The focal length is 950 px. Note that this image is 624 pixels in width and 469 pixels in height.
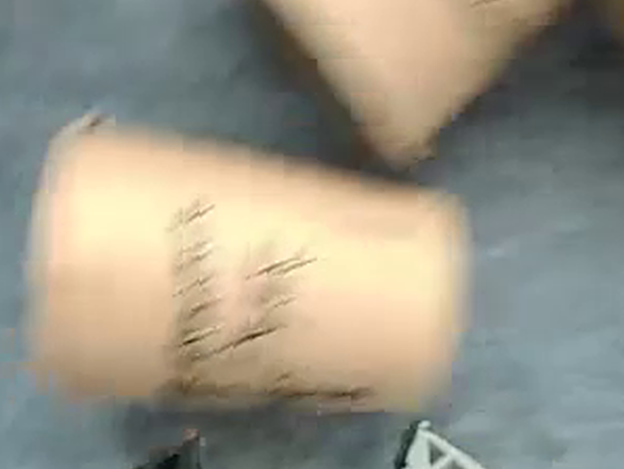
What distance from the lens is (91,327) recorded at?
0.606ft

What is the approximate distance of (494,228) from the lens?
9.94 inches

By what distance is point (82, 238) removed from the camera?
18.1cm

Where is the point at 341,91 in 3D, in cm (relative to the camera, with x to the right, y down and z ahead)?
(0.8, -3.7, 25.6)

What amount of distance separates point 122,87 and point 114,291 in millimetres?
95

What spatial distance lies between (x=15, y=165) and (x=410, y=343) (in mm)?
130

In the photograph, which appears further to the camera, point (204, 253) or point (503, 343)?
point (503, 343)

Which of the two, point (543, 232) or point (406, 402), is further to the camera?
point (543, 232)

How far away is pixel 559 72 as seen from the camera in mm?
250

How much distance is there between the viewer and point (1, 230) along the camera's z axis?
266 millimetres

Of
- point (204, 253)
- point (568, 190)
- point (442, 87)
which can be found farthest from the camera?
point (568, 190)

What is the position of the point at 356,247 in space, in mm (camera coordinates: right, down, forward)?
(9, 3, 195)

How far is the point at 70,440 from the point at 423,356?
119 millimetres

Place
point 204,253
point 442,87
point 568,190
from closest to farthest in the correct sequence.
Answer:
1. point 204,253
2. point 442,87
3. point 568,190

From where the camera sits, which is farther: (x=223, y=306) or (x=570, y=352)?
(x=570, y=352)

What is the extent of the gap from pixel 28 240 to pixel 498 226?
129 millimetres

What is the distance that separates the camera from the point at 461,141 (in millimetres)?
253

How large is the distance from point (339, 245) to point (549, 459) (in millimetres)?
101

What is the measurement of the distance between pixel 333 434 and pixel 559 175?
0.296 ft

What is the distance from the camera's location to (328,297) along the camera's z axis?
191 mm

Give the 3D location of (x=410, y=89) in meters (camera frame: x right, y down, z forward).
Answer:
(0.020, -0.030, 0.201)

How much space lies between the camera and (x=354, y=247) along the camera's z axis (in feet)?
0.638

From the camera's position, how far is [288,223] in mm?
192
